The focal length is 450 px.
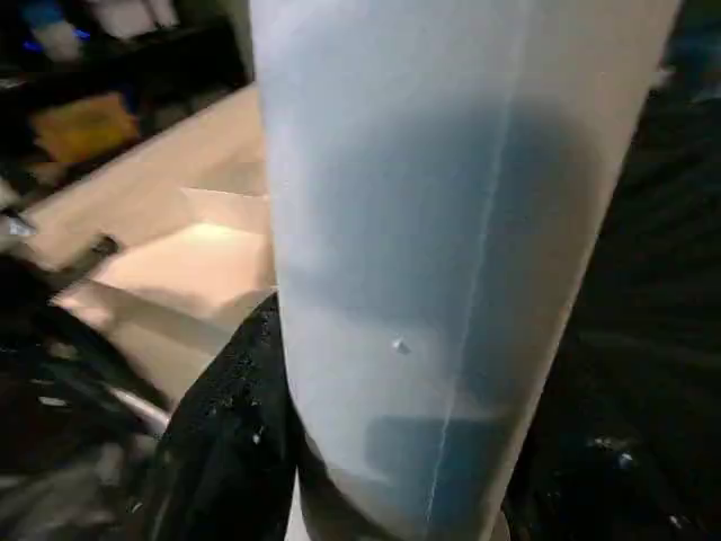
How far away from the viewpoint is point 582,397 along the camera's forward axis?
0.219 ft

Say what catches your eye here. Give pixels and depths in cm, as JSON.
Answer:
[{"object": "white tube leg", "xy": [451, 249], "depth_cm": 4.7}]

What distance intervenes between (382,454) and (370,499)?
11mm

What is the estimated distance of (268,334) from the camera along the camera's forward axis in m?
0.078

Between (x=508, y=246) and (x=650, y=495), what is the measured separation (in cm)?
3.7

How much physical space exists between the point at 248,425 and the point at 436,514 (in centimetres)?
3.3

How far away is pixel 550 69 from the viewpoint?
0.039 m

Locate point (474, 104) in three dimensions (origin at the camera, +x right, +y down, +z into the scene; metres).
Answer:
(0.010, -0.015, 0.040)

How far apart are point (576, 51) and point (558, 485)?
58 millimetres

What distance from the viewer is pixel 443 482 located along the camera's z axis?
66 millimetres

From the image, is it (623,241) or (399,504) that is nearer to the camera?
(399,504)

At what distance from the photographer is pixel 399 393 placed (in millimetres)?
58

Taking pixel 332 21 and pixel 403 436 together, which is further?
pixel 403 436

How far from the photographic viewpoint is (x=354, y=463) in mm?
67

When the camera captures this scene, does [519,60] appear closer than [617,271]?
Yes

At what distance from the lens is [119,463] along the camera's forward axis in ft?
0.710

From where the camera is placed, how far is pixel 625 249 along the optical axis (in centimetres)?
26.1

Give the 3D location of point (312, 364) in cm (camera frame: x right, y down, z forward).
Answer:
(-0.7, 1.2, 6.2)
